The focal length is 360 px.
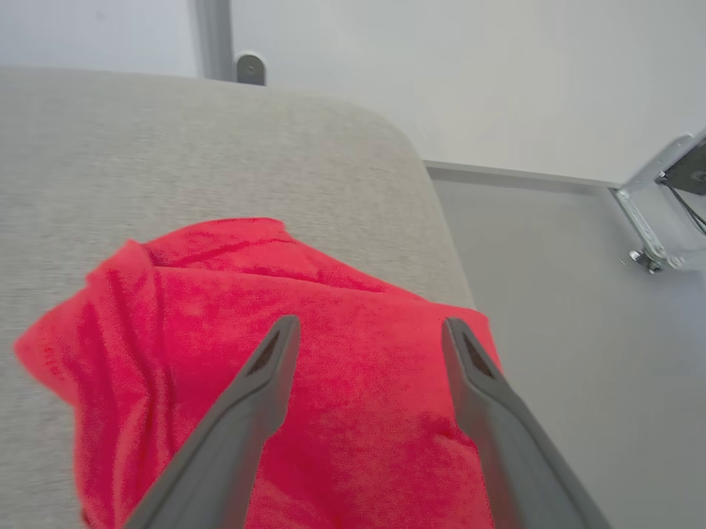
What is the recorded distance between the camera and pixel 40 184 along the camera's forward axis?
0.771 ft

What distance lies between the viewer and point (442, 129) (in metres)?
0.78

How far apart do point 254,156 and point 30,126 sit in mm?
160

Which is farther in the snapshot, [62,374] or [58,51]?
[58,51]

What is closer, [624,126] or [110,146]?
[110,146]

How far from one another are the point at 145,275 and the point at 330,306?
0.09 meters

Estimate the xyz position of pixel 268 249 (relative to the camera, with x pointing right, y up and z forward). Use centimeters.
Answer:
(-4.6, 0.8, 20.0)

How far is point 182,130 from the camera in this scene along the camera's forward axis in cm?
30.0

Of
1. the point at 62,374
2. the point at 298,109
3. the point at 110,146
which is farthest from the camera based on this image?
the point at 298,109

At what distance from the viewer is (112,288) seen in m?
0.15

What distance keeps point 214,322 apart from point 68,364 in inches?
2.13

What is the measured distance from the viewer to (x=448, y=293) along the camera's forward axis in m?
0.28

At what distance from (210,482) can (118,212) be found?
0.755 ft

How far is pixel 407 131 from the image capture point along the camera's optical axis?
0.76 metres

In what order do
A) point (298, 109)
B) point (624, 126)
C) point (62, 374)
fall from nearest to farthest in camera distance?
1. point (62, 374)
2. point (298, 109)
3. point (624, 126)

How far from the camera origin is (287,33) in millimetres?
561

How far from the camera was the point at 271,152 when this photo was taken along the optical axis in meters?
0.31

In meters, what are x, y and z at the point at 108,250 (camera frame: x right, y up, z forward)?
(-0.148, 0.009, 0.222)

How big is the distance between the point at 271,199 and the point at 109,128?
13.8cm

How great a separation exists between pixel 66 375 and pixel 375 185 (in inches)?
10.07

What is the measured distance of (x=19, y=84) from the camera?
0.949 feet

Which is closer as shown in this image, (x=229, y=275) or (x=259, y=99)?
(x=229, y=275)

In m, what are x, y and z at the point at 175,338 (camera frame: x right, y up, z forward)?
(-0.076, -0.032, 0.157)
